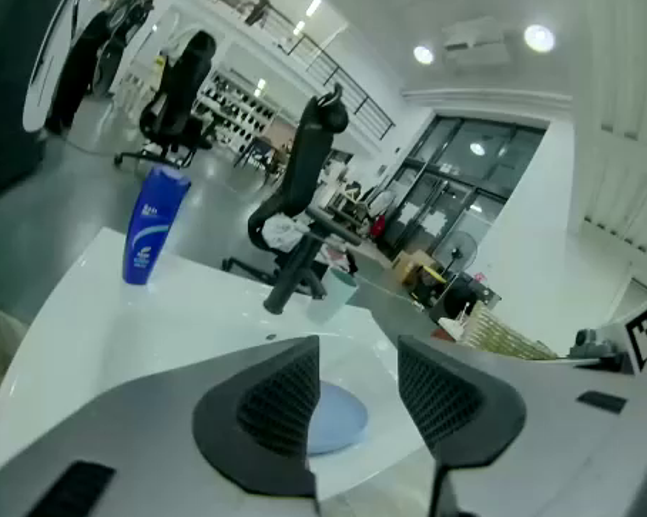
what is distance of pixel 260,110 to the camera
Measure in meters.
4.11

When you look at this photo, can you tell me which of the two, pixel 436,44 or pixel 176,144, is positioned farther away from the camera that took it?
pixel 436,44

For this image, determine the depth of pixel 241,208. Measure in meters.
2.14

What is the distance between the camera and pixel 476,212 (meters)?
3.48

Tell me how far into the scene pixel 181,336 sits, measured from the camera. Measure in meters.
0.29

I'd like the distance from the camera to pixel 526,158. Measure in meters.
2.80

